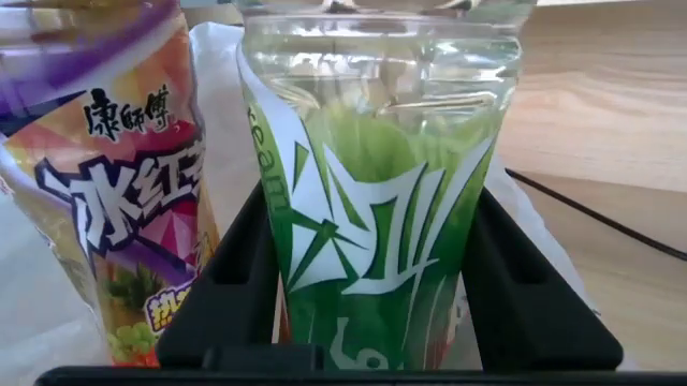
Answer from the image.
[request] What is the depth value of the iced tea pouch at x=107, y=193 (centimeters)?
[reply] 9.7 cm, roughly.
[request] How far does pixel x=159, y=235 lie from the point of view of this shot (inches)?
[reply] About 4.5 in.
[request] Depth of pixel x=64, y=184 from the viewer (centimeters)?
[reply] Maybe 9.2 cm.
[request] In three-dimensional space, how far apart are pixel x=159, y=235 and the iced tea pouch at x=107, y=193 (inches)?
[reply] Estimated: 0.9 in.
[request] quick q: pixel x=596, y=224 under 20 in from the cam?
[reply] Yes
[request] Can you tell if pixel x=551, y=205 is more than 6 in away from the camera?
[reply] Yes
